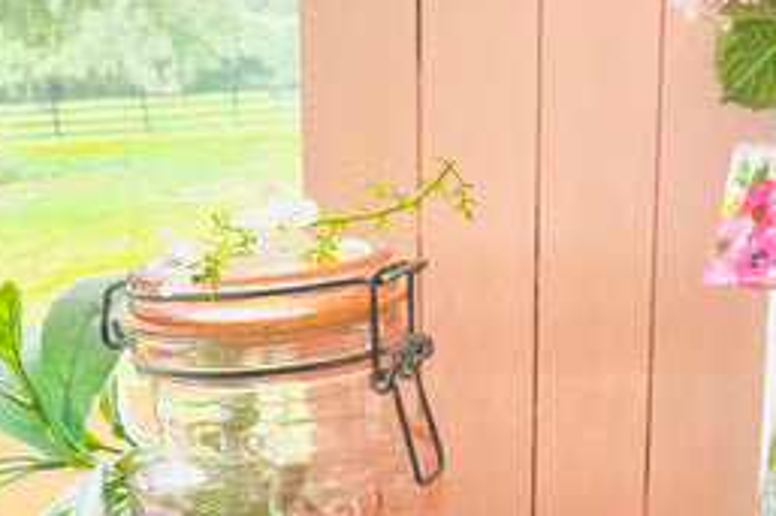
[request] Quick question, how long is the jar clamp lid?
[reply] 119 millimeters
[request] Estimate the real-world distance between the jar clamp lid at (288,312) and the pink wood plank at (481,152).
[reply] 160 millimeters
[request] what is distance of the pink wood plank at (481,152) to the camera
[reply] 837 millimeters
